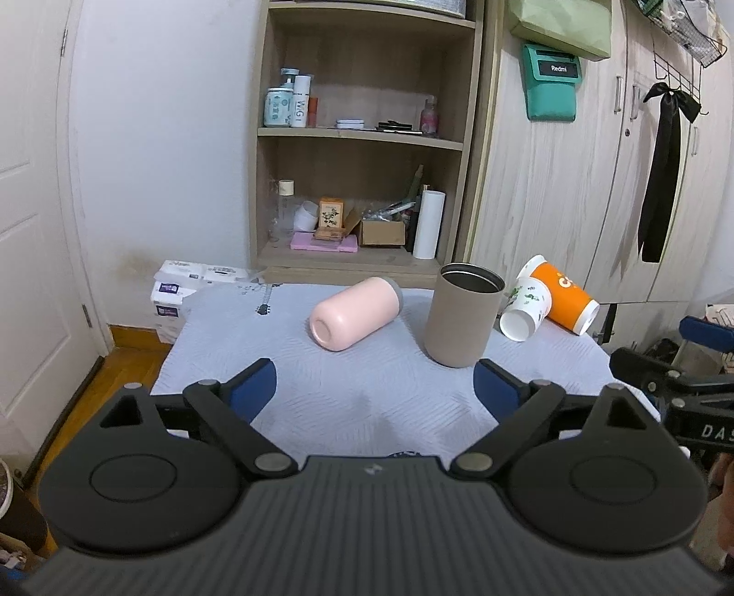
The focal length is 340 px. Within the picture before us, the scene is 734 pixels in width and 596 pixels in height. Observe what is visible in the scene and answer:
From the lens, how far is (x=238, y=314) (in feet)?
1.393

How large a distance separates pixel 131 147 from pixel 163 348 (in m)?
0.856

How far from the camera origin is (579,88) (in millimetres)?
590

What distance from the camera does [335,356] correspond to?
375 mm

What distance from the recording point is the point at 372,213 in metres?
0.960

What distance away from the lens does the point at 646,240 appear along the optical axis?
0.676m

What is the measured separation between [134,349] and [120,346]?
0.289 ft

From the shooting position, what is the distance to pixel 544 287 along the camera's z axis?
456 mm

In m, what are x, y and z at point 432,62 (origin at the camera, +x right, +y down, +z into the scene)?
(0.178, -0.648, 0.840)

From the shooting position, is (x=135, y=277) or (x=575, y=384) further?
(x=135, y=277)

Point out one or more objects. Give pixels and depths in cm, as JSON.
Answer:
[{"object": "pink cup", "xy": [353, 313], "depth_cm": 37.7}, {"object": "grey cloth", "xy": [367, 413], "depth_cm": 30.6}]

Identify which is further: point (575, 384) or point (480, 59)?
point (480, 59)

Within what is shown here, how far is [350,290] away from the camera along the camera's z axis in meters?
0.402

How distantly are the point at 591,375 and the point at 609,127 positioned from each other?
2.110 ft

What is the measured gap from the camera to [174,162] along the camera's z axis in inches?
38.51

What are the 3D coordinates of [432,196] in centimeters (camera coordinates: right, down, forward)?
(15.0, -21.5, 82.0)

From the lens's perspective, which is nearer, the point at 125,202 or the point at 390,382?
the point at 390,382

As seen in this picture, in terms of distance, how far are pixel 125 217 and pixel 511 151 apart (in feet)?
4.213
